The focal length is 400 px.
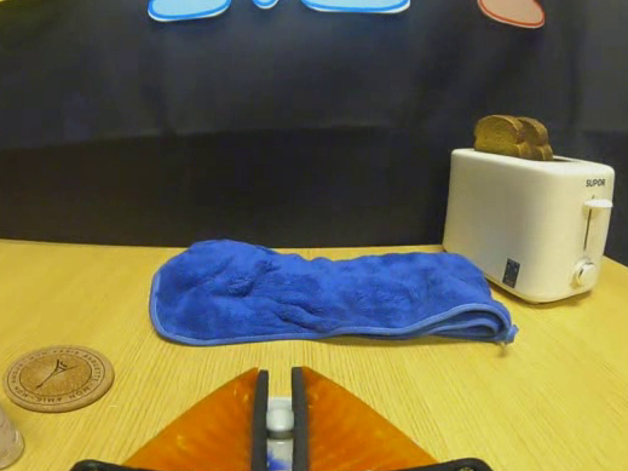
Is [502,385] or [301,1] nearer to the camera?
[502,385]

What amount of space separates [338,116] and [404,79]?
0.122 m

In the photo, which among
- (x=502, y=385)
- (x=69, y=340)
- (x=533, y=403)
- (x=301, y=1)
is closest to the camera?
(x=533, y=403)

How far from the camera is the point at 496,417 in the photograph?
8.68 inches

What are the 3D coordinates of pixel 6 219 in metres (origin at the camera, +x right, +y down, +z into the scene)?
(-0.549, -0.020, 0.534)

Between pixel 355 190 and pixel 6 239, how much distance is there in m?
0.635

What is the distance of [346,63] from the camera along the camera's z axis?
0.500m

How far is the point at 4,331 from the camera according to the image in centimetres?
28.5

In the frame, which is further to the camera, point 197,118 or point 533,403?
point 197,118

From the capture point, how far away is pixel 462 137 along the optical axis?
560mm

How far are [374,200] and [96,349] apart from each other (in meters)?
0.442

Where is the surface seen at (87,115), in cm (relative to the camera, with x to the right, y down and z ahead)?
(-34.0, -20.2, 48.5)

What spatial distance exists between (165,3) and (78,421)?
586 millimetres

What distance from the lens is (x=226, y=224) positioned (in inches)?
22.56

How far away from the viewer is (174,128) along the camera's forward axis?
510mm

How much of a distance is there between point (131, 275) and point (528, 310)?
0.485 m

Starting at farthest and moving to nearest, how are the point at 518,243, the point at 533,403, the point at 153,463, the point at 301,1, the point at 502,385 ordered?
the point at 301,1
the point at 518,243
the point at 502,385
the point at 533,403
the point at 153,463

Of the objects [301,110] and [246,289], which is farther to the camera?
[301,110]

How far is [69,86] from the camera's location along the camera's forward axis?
1.522 feet

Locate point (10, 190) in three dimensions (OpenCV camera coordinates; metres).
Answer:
(-0.524, -0.078, 0.514)

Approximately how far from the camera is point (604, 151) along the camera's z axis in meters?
0.551

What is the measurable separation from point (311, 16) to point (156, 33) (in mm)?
229

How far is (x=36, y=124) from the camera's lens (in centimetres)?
47.7
